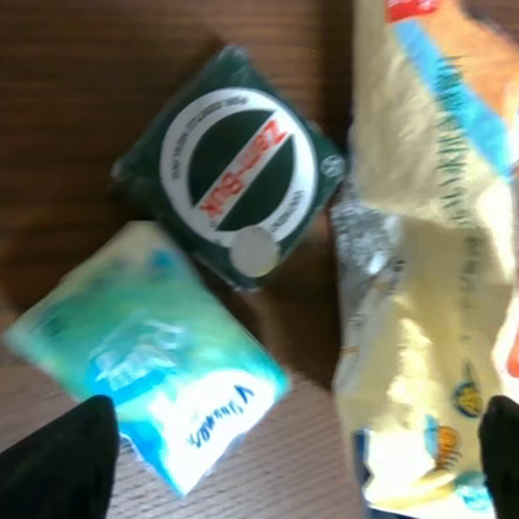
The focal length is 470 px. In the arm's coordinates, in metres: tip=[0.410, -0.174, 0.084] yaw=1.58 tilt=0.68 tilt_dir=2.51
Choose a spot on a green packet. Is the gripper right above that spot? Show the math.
Green packet: at (231, 166)
Where the gripper would land: (223, 385)
Offset right in the image ≈ 0.005 m
Offset up in the image ≈ 0.068 m
Image right, in the arm's axes = (cos(yaw), sin(yaw)) = (cos(1.58), sin(1.58)) = (-0.009, 1.000)
Image up, in the arm's axes = (-sin(yaw), cos(yaw)) = (-1.000, -0.009)
Move = offset right · image right + offset up · image up = 0.005 · (-0.009, 1.000) + 0.068 · (-1.000, -0.009) = (-0.068, 0.004) m
Goal = tip + move = (0.410, -0.174) + (-0.068, 0.004) = (0.342, -0.170) m
Distance to move = √((-0.068)² + 0.004²) = 0.068 m
Lined up (within 0.02 m)? 0.068 ≥ 0.02, so no
